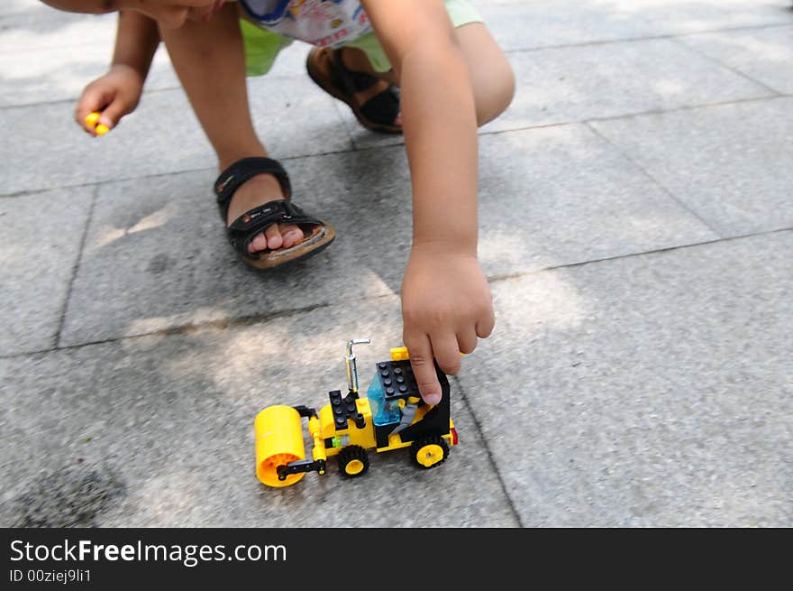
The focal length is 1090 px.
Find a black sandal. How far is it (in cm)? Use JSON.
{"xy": [268, 217], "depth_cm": 91.8}
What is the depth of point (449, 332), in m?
0.70
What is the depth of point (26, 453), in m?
0.78
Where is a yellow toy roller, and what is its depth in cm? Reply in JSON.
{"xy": [356, 425], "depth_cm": 73.4}
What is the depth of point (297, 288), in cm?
91.5
